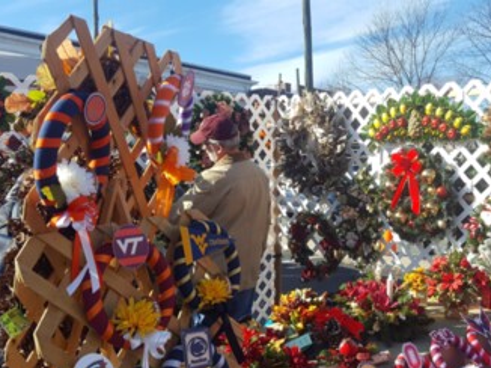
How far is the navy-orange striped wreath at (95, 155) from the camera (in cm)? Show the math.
Edge pixels: (63, 94), (63, 207)
Actual span ~ 27.9 cm
Span in the image = 207 - 94 = 113 px
Focal length ~ 590 px
Distance from the camera = focal length * actual span / span in the image = 590 * 27.9 / 113 = 145.7 cm
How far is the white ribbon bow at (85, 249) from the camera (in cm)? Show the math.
Edge pixels: (65, 212), (74, 291)
Actual span ~ 20.6 cm
Span in the image = sqrt((74 - 65)**2 + (291 - 212)**2) = 80 px
Distance from the camera = focal length * actual span / span in the image = 590 * 20.6 / 80 = 151.9 cm
